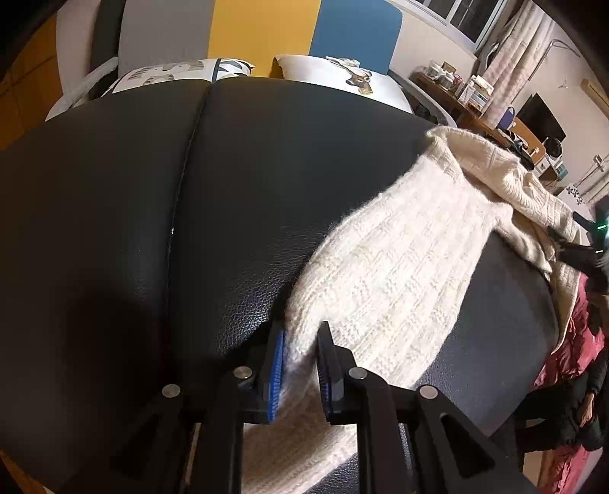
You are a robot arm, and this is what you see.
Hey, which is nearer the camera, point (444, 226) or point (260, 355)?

point (260, 355)

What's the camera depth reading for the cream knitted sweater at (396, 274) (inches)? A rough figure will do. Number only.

6

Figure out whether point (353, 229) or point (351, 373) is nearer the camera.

point (351, 373)

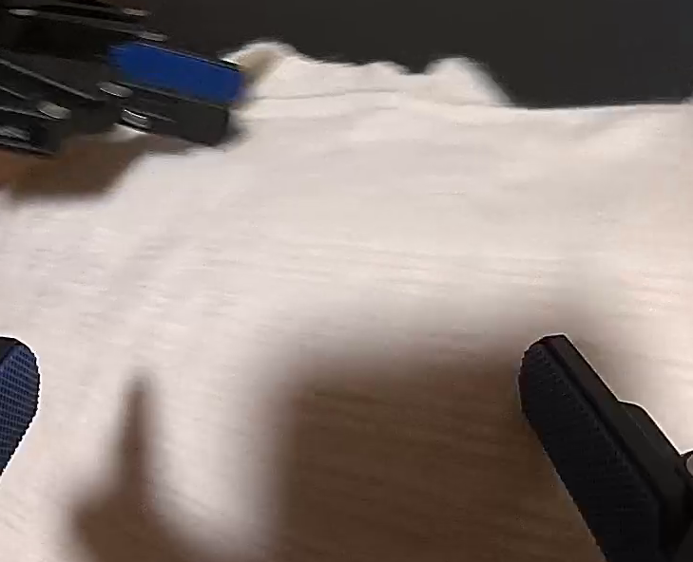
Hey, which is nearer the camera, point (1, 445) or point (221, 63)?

point (1, 445)

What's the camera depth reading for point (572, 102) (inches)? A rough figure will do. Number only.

9

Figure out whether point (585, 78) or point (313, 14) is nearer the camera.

point (585, 78)

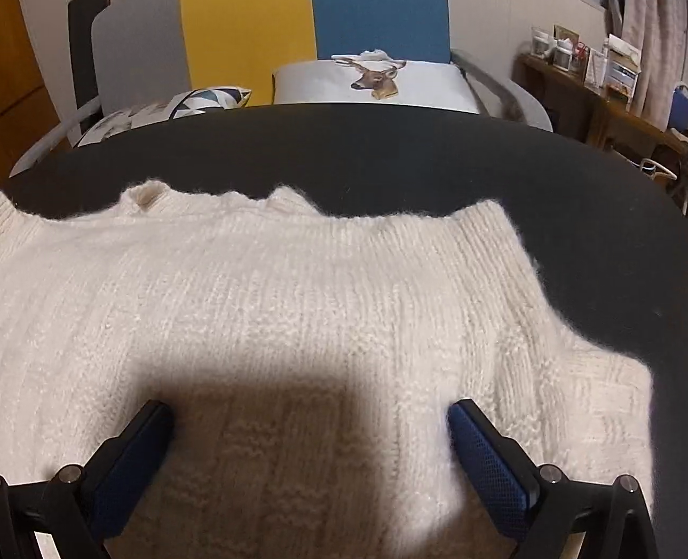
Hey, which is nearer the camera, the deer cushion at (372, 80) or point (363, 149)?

point (363, 149)

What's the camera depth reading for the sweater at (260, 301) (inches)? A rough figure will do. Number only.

5

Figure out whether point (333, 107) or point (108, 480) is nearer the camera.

point (108, 480)

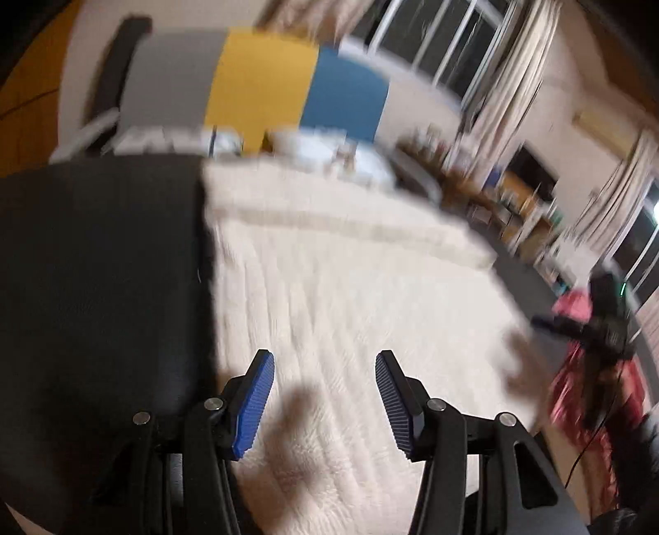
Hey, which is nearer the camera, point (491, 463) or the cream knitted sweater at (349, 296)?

point (491, 463)

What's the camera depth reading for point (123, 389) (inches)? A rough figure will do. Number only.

5

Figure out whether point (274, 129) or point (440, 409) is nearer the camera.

point (440, 409)

